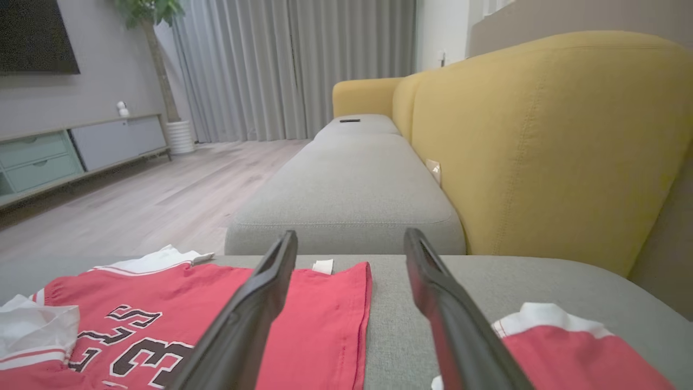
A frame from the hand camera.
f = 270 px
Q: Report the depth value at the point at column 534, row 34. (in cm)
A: approx. 84.7 cm
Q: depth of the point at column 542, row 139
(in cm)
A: approx. 41.5 cm
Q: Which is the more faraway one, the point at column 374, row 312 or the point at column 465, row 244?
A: the point at column 465, row 244
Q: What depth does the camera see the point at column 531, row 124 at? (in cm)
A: approx. 41.7 cm
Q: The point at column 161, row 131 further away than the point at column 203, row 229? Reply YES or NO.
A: YES
